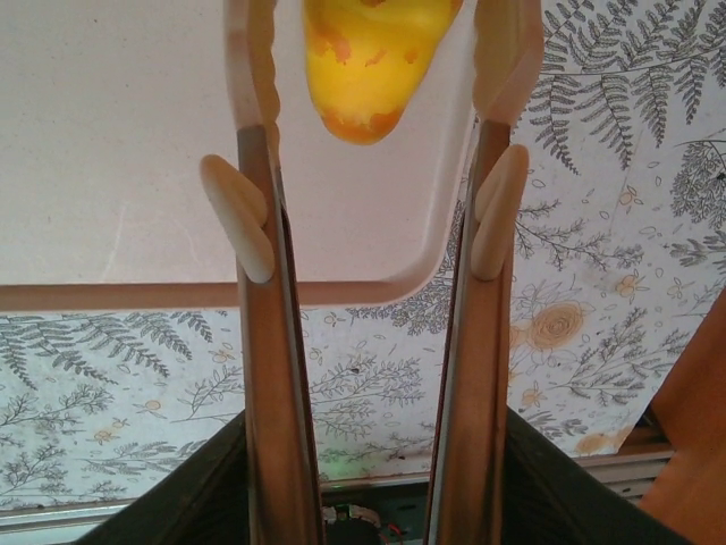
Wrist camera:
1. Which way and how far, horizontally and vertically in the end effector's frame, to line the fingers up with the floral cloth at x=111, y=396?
left 15.3cm / down 11.0cm
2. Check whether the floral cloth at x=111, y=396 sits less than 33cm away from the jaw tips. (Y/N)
Y
